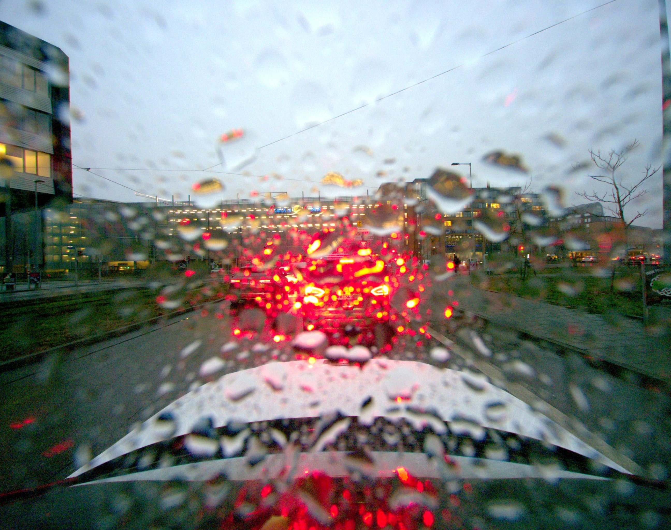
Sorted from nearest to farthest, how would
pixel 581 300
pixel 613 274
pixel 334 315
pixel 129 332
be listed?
pixel 334 315, pixel 129 332, pixel 581 300, pixel 613 274

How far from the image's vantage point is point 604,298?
7.95 metres

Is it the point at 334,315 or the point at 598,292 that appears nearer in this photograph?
the point at 334,315

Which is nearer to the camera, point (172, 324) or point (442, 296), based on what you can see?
point (172, 324)

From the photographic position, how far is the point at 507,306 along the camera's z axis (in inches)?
301

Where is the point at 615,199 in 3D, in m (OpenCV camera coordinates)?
(9.28, -2.12, 8.47)

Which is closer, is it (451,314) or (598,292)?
(451,314)

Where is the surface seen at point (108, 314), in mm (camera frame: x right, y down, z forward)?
(-7179, 1560, 7771)

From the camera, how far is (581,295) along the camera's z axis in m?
8.43

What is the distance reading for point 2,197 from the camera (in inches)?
912

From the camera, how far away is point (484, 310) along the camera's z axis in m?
7.34

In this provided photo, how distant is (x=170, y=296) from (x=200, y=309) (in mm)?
4732

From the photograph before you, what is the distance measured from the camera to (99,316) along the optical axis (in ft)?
22.2

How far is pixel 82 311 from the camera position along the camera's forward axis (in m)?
8.51

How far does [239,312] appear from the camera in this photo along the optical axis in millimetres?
9649

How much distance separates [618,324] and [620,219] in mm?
5338

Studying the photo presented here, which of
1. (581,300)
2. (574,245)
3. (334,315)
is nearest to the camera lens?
(334,315)

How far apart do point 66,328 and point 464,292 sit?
12959 mm

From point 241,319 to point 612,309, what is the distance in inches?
438

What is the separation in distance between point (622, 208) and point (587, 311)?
16.2 ft

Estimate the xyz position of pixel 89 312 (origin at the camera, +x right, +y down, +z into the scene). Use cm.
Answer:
(-816, 156, 818)

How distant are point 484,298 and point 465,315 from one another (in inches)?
94.8

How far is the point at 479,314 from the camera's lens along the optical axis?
7.07 meters
